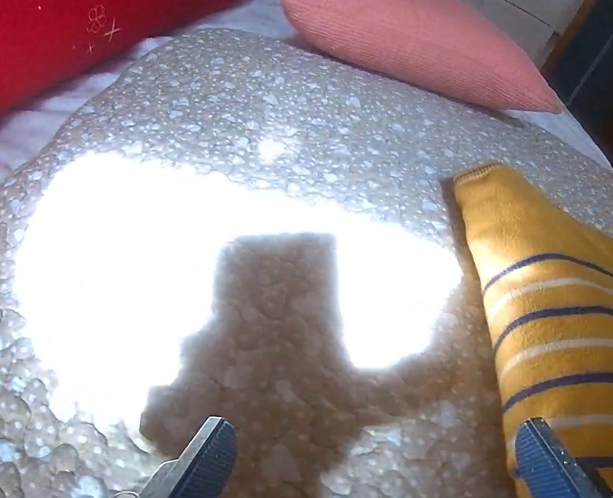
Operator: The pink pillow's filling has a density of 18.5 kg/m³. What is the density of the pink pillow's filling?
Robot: 18.5 kg/m³
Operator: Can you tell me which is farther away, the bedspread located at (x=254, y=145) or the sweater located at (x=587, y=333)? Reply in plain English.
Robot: Of the bedspread located at (x=254, y=145) and the sweater located at (x=587, y=333), the more remote from the camera is the bedspread.
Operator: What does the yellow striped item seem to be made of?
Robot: It seems to be made of soft knitted fabric.
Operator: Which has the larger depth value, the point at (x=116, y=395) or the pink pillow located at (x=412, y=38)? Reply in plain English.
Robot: From the camera's viewpoint, the farther of the point at (x=116, y=395) and the pink pillow located at (x=412, y=38) is the pink pillow located at (x=412, y=38).
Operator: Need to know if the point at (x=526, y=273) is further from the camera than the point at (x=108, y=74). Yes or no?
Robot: No.
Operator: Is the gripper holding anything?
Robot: No, the gripper's jaws are apart with nothing held between them.
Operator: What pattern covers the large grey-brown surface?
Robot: It has a pebble-like pattern of many small, rounded light and dark shapes.
